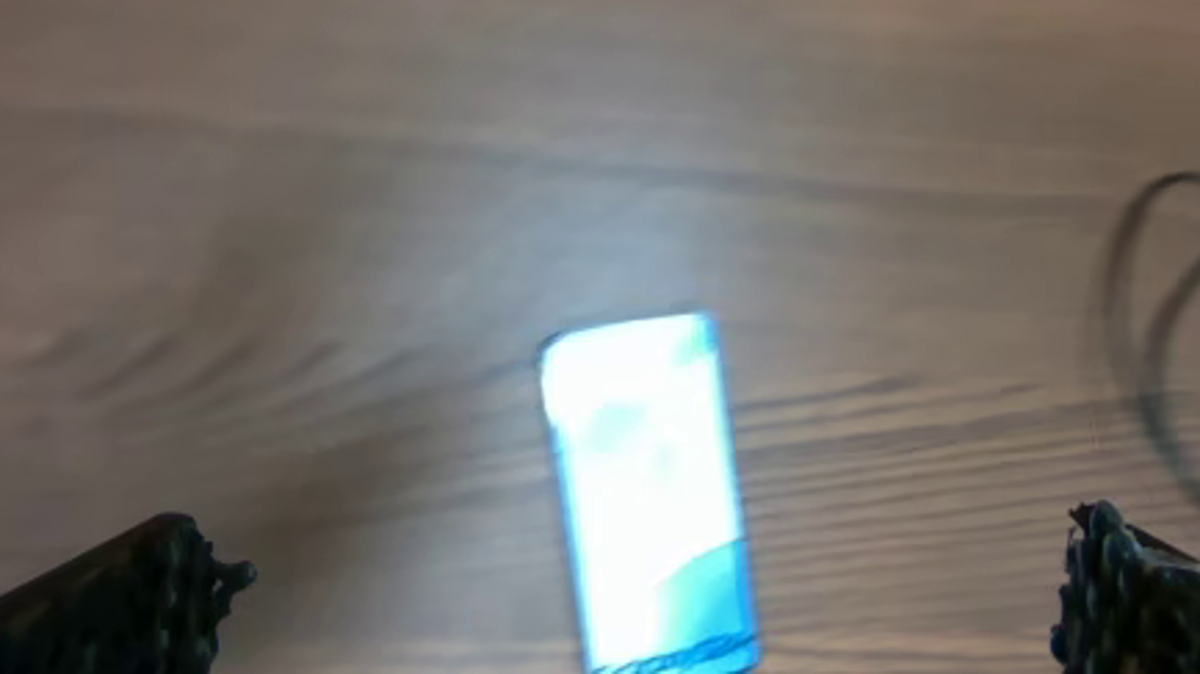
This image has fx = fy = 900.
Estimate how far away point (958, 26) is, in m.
0.469
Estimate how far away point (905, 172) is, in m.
0.450
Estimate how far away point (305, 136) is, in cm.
37.8
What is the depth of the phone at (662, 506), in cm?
39.7
